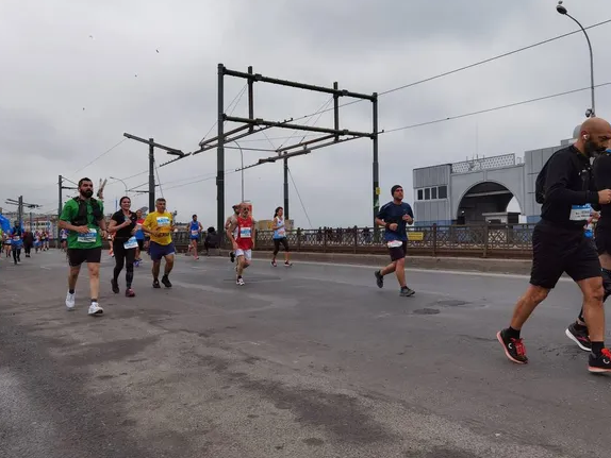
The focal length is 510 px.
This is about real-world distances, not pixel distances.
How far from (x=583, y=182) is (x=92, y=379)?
13.7 feet

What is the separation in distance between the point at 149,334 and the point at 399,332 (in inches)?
108

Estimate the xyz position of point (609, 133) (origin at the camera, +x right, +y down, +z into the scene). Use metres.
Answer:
(2.35, -0.74, 3.92)

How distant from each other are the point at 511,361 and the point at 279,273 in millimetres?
9625

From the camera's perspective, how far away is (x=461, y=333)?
539cm

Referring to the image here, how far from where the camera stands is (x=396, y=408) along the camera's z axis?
127 inches

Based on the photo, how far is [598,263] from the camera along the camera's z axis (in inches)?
158

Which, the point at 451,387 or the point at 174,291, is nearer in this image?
the point at 451,387

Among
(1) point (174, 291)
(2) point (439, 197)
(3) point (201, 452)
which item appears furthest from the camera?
(2) point (439, 197)

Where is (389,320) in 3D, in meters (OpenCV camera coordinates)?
(1.02, 1.12, 6.21)

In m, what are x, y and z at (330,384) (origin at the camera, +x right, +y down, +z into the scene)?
(0.18, 1.14, 3.74)

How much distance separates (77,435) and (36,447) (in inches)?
8.5

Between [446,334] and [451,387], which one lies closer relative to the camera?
[451,387]

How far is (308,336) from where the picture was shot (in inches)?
213

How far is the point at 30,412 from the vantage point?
130 inches

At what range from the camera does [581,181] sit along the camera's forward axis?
4014 mm

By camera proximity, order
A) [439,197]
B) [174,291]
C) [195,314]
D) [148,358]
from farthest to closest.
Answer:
1. [439,197]
2. [174,291]
3. [195,314]
4. [148,358]

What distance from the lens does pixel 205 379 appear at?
3.90m

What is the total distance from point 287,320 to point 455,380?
2.94 meters

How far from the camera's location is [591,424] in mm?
2920

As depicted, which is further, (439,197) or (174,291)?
(439,197)

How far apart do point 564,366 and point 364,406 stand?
190 cm

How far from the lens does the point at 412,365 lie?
4213 mm
